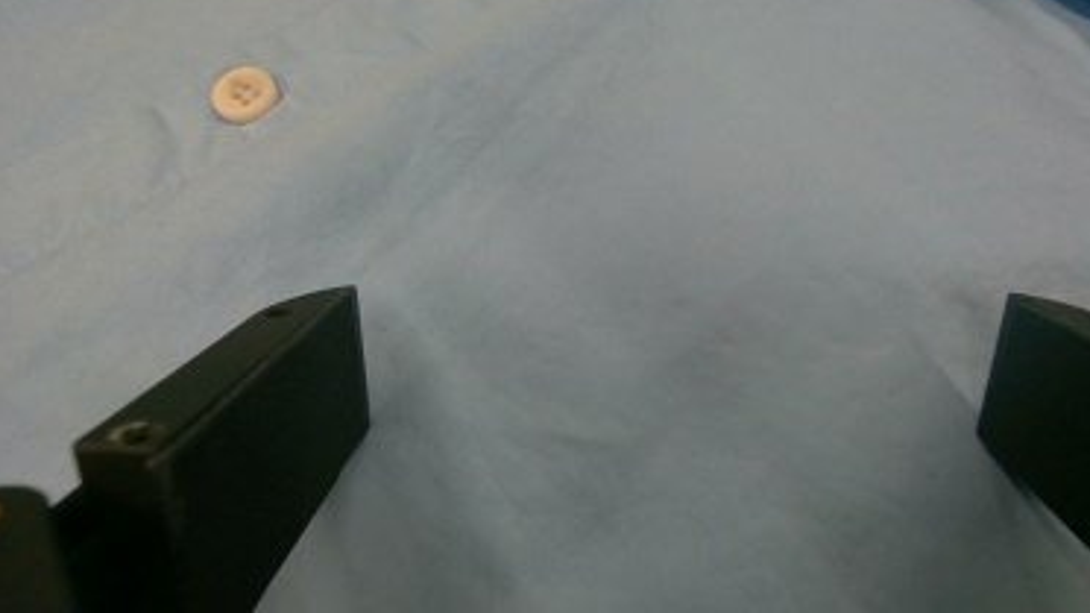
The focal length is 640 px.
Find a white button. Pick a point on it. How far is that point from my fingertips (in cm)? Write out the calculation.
Where the fingertips would meet: pixel (658, 297), depth ≈ 11.2 cm
White button: pixel (244, 95), depth ≈ 12.0 cm
Ahead = object depth - fingertip depth = 12.0 - 11.2 = 0.8 cm
Right of the fingertips ≈ -7.8 cm
Down from the fingertips ≈ -3.8 cm
Total distance = √(ahead² + right² + down²) = √(0.8² + (-7.8)² + (-3.8)²) = 8.7 cm
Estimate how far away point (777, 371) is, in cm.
9.6
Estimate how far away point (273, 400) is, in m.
0.063
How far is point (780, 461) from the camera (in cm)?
9.0
